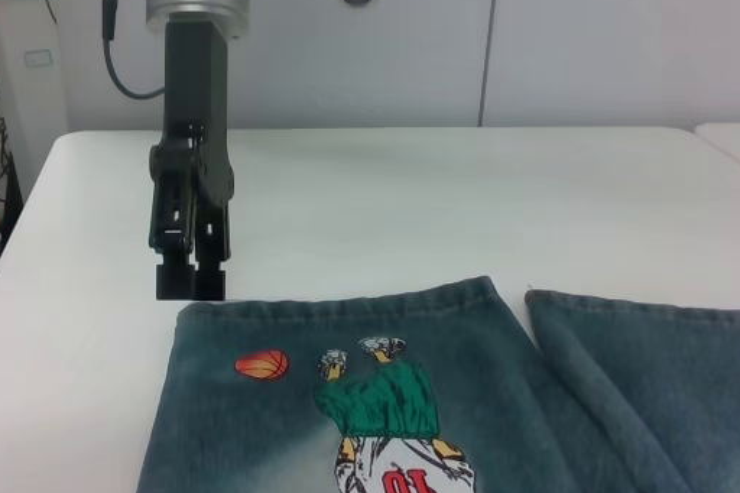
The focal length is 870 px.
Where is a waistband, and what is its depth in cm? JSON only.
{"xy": [470, 292], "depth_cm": 53.6}
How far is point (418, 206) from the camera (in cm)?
66.8
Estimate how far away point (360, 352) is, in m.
0.478
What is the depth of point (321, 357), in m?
0.471
